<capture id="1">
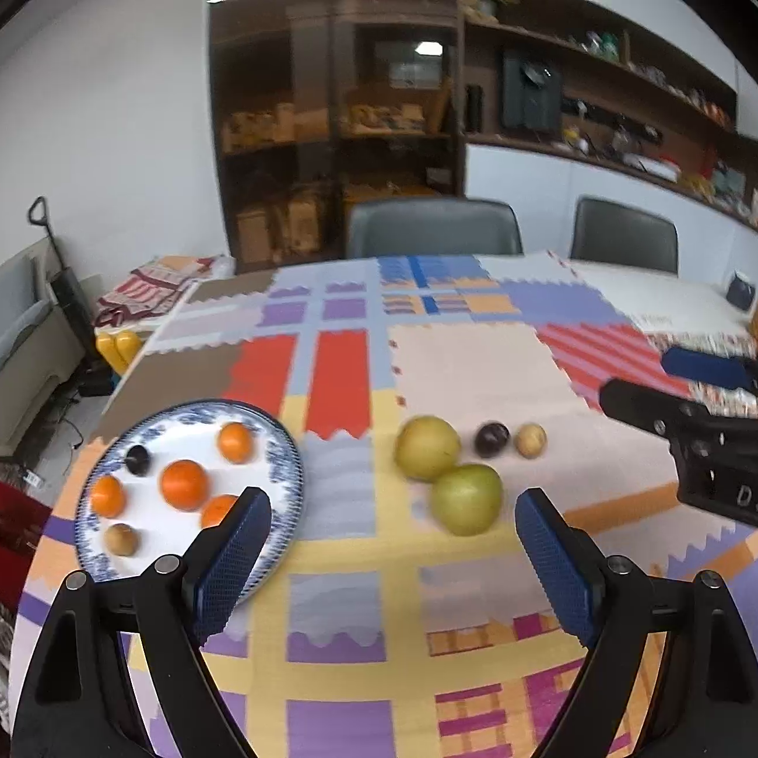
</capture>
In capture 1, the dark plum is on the left.
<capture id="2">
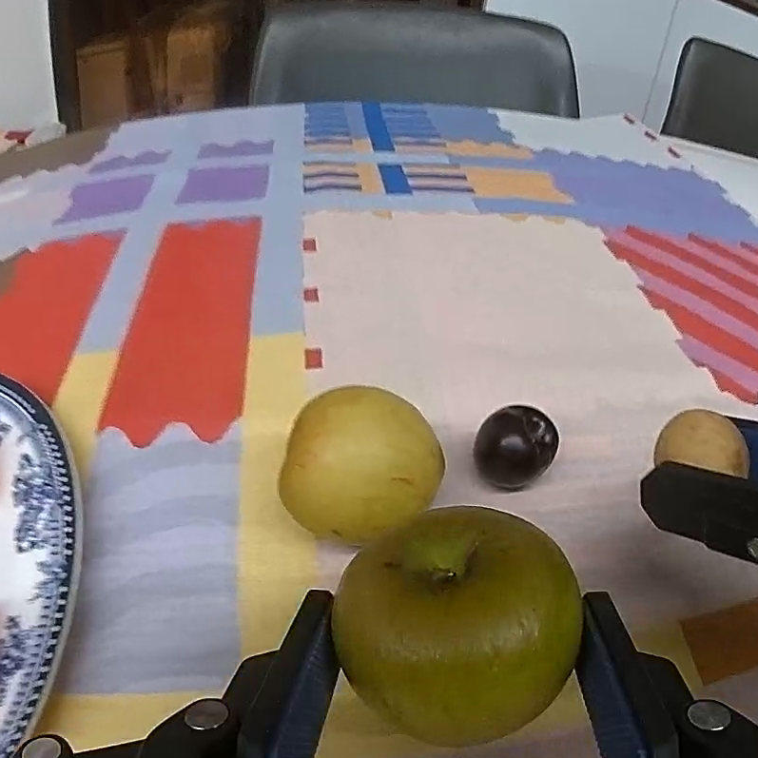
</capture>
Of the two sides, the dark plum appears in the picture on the right.
